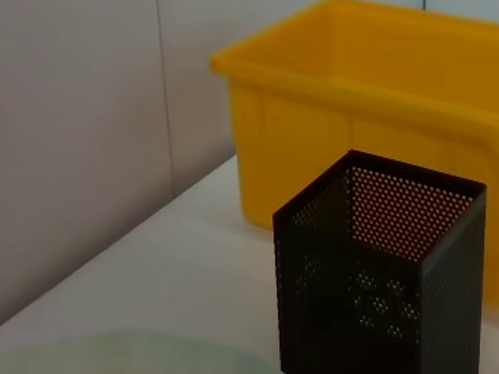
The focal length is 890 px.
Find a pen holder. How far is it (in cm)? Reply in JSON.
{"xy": [381, 298], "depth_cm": 36.4}
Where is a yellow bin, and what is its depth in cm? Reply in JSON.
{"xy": [436, 108], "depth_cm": 45.2}
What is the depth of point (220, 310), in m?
0.498
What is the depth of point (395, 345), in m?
0.369
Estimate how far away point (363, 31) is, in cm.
61.1
